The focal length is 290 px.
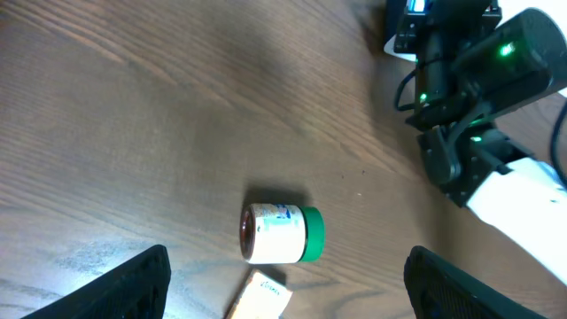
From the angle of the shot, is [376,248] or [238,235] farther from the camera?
[376,248]

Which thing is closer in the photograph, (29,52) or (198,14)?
(29,52)

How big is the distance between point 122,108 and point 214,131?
105 millimetres

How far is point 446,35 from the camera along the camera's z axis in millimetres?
311

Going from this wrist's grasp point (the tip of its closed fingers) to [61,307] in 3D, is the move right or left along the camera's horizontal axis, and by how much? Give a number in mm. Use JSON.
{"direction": "left", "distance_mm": 45}

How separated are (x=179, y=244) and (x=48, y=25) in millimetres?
277

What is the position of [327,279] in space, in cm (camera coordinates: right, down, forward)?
(5.7, 16.5, 39.6)

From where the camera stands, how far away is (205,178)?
0.350 meters

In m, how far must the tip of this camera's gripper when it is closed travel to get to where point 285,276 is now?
0.301

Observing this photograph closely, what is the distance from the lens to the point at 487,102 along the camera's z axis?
260mm

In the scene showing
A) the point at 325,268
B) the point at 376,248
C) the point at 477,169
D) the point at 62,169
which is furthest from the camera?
the point at 376,248

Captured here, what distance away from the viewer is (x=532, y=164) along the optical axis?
0.840ft

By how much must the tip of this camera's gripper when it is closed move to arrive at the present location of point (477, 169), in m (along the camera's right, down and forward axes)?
(0.181, -0.025, 0.173)

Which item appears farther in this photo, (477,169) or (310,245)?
(310,245)

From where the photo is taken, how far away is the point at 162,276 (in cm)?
9.5

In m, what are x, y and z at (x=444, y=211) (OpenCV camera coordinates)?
(0.276, 0.089, 0.498)

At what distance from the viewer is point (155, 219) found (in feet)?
1.058

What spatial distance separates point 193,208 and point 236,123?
0.389 feet

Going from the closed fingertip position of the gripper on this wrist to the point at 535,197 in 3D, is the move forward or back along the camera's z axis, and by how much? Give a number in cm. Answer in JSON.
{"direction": "forward", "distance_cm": 14.4}

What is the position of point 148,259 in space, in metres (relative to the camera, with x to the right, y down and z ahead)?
(-0.041, 0.030, 0.086)

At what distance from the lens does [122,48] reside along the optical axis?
332 millimetres

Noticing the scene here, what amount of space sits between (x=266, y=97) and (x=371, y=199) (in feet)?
0.727

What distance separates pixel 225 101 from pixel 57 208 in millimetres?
215

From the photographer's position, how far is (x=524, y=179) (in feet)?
0.796

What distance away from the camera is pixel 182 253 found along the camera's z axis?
0.329m

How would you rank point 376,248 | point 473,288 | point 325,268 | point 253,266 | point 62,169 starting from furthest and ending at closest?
1. point 376,248
2. point 325,268
3. point 253,266
4. point 62,169
5. point 473,288

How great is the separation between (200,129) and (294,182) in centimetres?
14.1
